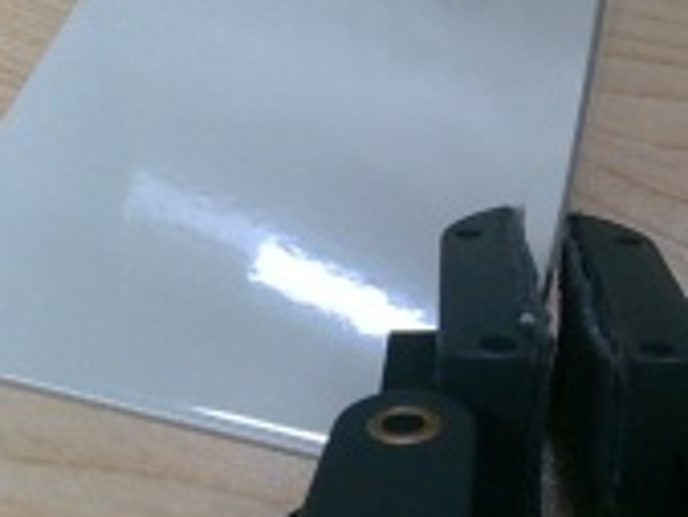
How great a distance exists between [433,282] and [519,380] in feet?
0.147

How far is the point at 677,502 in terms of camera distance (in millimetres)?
71

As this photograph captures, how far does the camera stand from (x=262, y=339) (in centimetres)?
11.9

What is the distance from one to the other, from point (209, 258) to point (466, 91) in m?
0.046

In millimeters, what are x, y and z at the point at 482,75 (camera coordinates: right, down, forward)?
(22, -29, 137)

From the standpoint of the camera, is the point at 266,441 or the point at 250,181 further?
the point at 250,181

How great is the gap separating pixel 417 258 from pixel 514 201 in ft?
0.053

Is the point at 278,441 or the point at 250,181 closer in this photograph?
the point at 278,441

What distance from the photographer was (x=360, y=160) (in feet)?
0.430

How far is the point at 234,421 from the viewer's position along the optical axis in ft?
0.371

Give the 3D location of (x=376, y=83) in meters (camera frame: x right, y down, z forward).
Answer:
(0.005, -0.027, 0.138)

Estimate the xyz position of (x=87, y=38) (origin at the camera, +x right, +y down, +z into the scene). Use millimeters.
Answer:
(-41, -36, 151)

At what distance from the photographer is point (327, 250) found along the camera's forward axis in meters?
0.124

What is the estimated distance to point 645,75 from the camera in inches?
5.21

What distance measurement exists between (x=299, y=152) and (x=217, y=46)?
2.6 cm

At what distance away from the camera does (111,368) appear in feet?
0.392

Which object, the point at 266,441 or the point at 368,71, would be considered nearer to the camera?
the point at 266,441

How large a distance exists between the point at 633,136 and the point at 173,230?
68 mm

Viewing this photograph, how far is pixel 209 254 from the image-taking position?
0.414 feet

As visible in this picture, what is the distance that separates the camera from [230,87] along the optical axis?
0.465 feet
